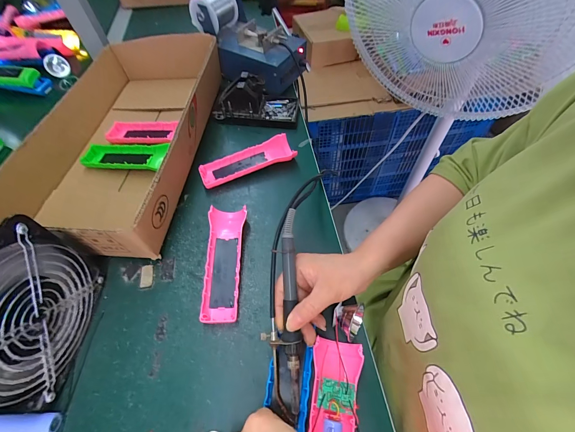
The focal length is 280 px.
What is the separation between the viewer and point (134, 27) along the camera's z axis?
2.491 ft

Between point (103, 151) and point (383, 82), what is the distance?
56.0 cm

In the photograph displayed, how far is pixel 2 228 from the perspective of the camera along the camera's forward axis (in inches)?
9.22

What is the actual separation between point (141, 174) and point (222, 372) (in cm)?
32.0

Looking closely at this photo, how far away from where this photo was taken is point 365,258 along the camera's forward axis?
0.296m

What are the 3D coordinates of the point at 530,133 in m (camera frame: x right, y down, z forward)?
(0.218, -0.074, 0.249)

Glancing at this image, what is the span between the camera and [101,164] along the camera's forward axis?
442mm

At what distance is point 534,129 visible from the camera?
243mm

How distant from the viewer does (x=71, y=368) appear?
0.303m

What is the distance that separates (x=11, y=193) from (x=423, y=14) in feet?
2.105

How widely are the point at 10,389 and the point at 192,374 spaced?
149mm

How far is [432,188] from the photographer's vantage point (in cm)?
34.0

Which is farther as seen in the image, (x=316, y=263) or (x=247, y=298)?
(x=247, y=298)

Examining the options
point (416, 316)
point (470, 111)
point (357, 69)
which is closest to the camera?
point (416, 316)

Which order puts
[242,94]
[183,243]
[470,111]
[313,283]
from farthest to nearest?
[470,111], [242,94], [183,243], [313,283]

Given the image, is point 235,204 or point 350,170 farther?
point 350,170

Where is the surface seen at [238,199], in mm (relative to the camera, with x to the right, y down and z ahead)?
(-76, -26, 430)

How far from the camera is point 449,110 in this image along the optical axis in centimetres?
55.8

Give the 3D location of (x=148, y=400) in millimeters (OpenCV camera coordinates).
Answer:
(-145, 192, 288)

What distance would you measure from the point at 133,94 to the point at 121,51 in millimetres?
79

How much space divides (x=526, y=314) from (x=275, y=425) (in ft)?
0.610

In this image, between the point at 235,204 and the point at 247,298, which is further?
the point at 235,204

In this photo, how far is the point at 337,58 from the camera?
936mm
